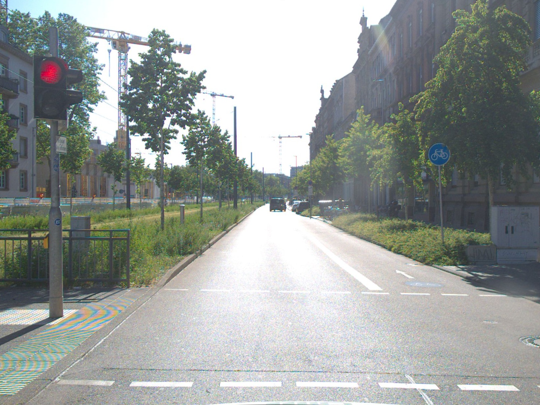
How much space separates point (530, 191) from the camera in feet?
73.9

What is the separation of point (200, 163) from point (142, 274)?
16.7 m

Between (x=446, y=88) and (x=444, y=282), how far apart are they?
6.95 meters

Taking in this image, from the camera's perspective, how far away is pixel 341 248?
18.5 m

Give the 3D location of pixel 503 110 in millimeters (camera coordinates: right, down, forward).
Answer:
(6286, -2351, 14562)

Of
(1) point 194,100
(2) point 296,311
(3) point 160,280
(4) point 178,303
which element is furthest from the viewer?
(1) point 194,100

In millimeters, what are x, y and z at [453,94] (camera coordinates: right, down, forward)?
(5685, -3179, 16727)

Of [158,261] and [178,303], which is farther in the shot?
[158,261]

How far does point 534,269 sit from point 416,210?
3149 cm

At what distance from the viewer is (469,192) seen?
29.4 m

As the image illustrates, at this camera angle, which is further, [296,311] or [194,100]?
[194,100]

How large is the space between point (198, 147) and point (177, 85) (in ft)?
32.1

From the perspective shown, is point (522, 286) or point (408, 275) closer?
point (522, 286)

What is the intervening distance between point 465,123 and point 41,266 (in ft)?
38.7

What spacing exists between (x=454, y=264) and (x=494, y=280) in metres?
2.97

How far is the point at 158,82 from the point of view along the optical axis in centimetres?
1595

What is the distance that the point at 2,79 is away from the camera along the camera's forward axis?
49567 millimetres

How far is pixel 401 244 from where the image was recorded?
17933 millimetres

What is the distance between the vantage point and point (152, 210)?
185ft

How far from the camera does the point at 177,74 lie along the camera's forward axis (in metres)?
16.2

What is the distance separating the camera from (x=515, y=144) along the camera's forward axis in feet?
47.3

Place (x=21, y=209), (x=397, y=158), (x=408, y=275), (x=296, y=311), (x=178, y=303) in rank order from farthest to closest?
(x=21, y=209)
(x=397, y=158)
(x=408, y=275)
(x=178, y=303)
(x=296, y=311)

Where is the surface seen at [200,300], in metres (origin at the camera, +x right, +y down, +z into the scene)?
(-1.06, 1.44, 8.45)
